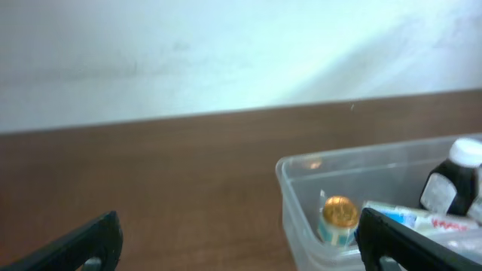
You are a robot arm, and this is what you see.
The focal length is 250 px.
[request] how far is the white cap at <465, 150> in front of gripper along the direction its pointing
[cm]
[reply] It's 17.2 cm.
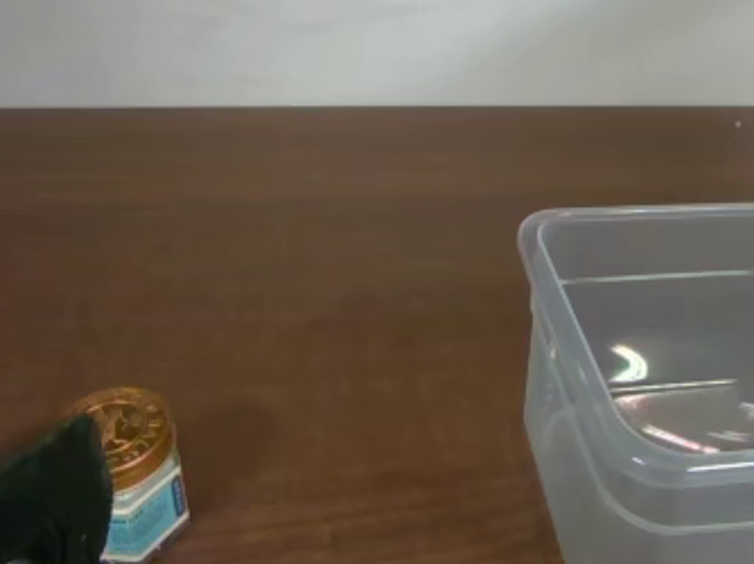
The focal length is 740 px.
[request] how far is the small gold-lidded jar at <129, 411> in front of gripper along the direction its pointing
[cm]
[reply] It's 11.9 cm.
